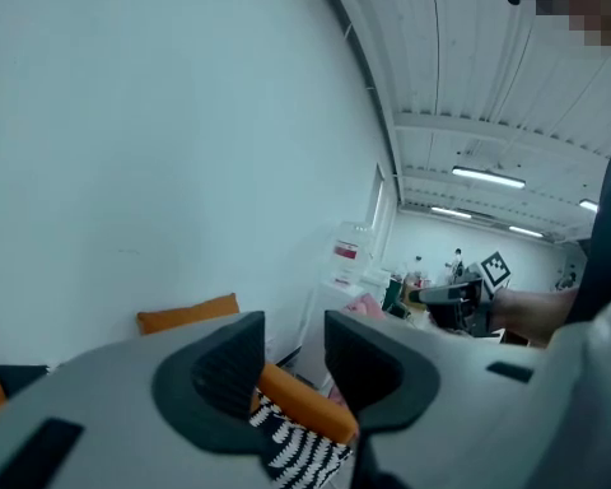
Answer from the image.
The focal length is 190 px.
Give the depth of the spot at pixel (250, 171) relative to the camera. Answer: 27.9 in
Which sits closer to the camera, the spot at pixel (376, 145) or the spot at pixel (351, 167), in this frame? Answer: the spot at pixel (351, 167)
Work out how far the spot at pixel (335, 50) is from the camera's viewpoint. Answer: 37.5 in
Compared with the spot at pixel (124, 311), is the spot at pixel (307, 159) closer to the camera? Answer: no
How far from the spot at pixel (307, 159) is the spot at pixel (351, 167)? Answer: 31.7 in
